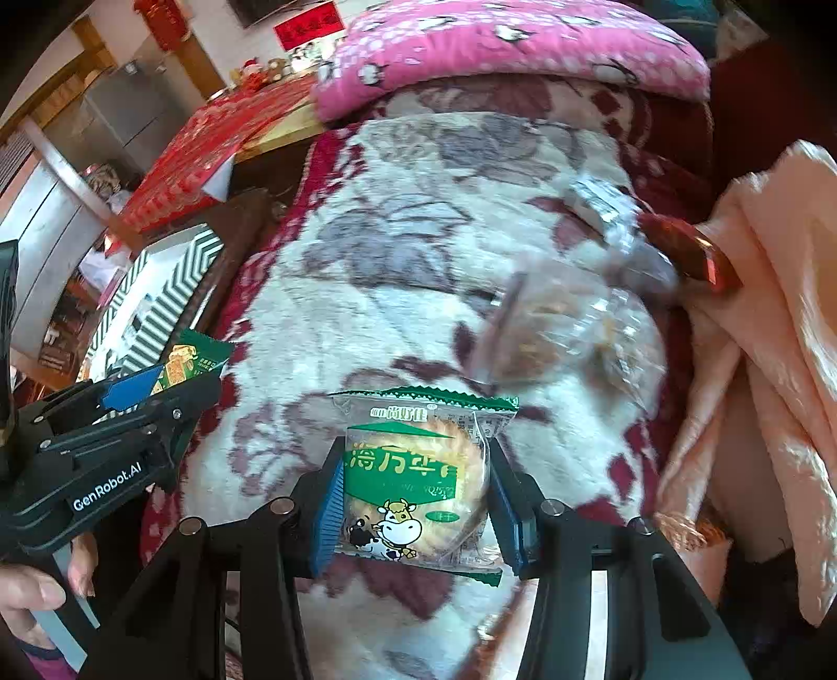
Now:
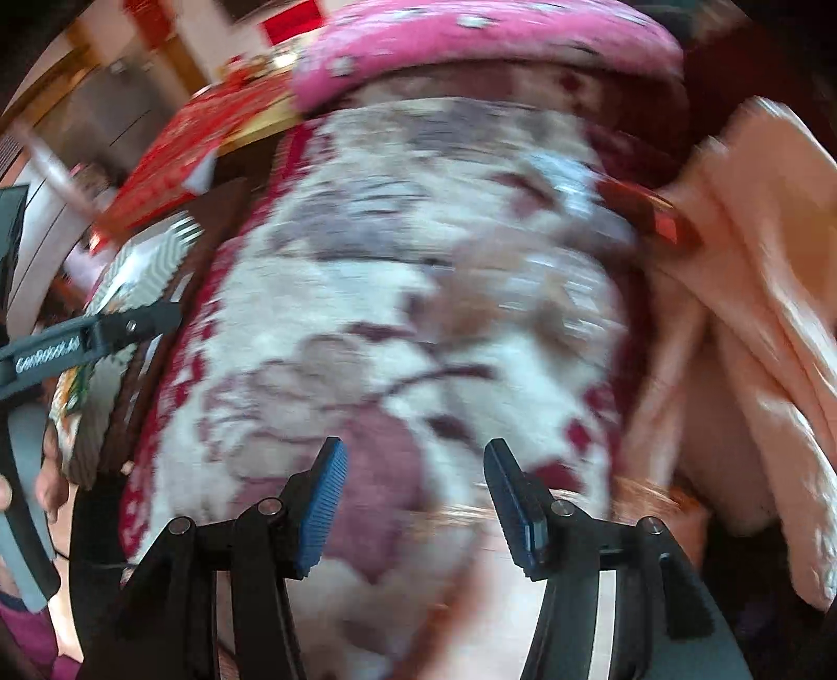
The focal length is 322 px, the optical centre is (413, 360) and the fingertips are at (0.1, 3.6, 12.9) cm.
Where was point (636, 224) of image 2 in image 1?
[677, 262]
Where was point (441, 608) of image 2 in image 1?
[488, 640]
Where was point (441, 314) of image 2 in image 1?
[490, 352]
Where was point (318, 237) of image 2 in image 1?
[356, 260]
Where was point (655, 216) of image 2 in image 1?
[699, 258]
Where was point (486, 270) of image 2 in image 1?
[536, 307]
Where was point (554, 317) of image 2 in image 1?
[602, 359]
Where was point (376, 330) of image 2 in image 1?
[423, 366]
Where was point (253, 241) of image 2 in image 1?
[284, 259]
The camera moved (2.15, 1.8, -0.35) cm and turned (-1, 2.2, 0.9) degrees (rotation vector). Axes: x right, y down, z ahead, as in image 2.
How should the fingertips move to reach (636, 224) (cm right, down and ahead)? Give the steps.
Match in image 1: (677, 262)
Lens distortion: too large to triangulate
Depth by eye ~ 14.3 cm
Right of the camera ~ 13.1 cm
Down from the camera ~ -8.0 cm
Offset = (right, down, depth) - fingertips = (13.1, -8.0, 14.3) - (0.1, 3.6, 12.9) = (13.0, -11.6, 1.4) cm
Between the fingers? no
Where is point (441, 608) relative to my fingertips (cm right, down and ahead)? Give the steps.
Match in image 1: (488, 640)
Lens distortion: too large to triangulate
Depth by eye ~ 12.0 cm
Right of the camera ~ 1.3 cm
Down from the camera ~ 11.8 cm
Offset = (right, down, depth) - fingertips = (1.3, 11.8, 12.0) - (0.1, 3.6, 12.9) = (1.2, 8.2, -0.9) cm
Between the fingers? no
